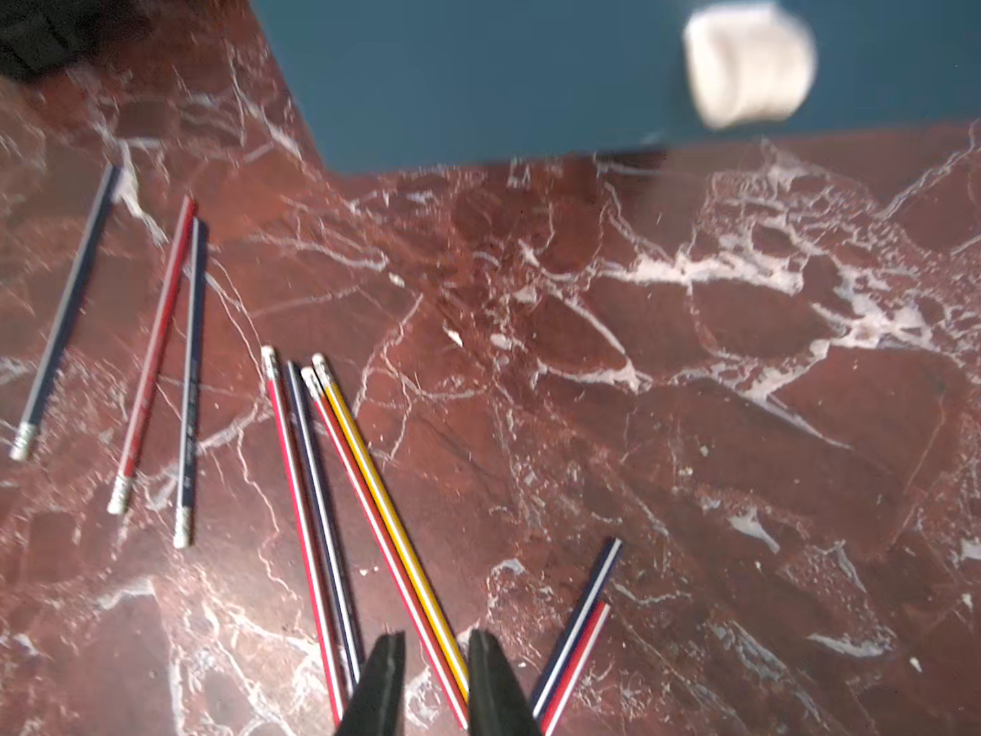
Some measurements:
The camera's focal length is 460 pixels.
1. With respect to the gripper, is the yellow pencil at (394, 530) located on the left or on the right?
Left
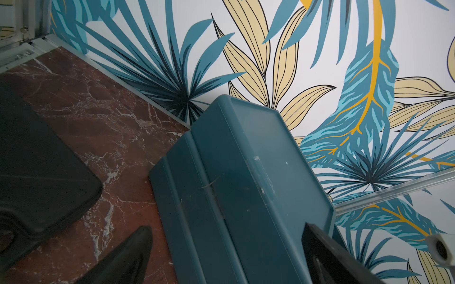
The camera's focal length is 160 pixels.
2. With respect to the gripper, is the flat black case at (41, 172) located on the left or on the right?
Left
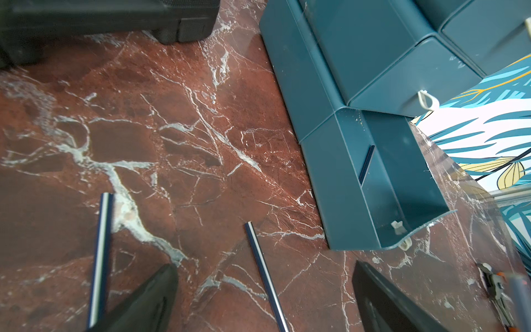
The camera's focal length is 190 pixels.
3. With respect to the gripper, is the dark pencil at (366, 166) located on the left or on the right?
Right
